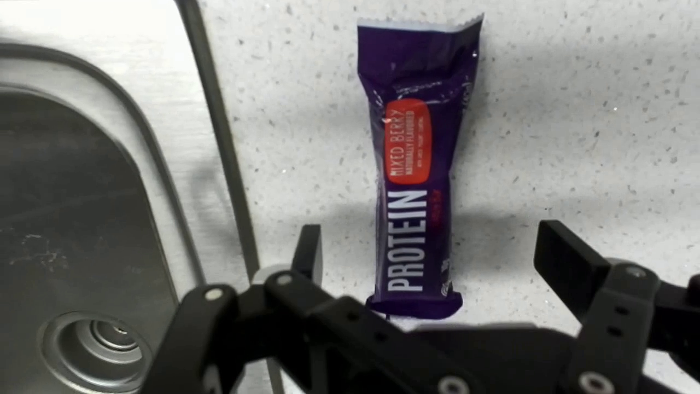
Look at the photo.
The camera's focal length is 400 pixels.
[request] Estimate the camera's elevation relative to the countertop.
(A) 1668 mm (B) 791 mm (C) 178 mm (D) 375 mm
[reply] C
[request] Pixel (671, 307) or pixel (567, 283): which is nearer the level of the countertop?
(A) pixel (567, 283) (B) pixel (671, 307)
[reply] A
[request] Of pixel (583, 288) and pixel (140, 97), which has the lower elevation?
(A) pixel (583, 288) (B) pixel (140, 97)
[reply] B
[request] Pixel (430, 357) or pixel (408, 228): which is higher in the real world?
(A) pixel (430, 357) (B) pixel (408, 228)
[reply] A
